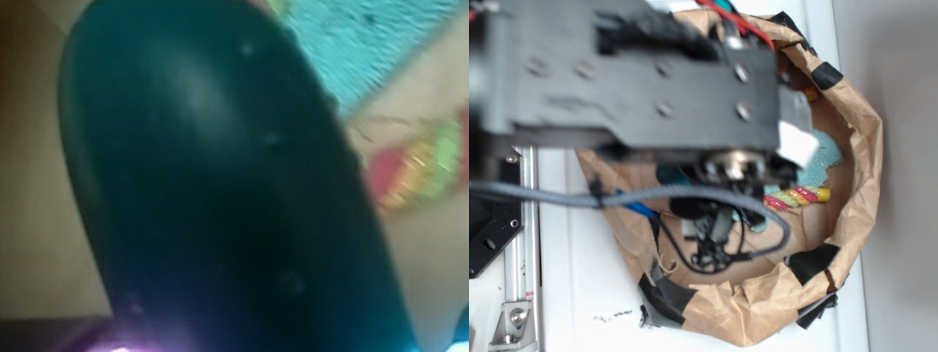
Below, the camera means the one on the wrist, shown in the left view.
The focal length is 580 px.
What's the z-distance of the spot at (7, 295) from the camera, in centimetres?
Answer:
18.1 centimetres
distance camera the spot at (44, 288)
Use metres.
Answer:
0.179 metres
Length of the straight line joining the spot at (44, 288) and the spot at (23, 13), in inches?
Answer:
3.3 inches
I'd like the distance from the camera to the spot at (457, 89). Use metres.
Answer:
0.158 metres
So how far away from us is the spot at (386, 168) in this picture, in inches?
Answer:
6.4 inches
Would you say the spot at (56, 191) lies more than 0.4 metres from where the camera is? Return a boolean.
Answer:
false
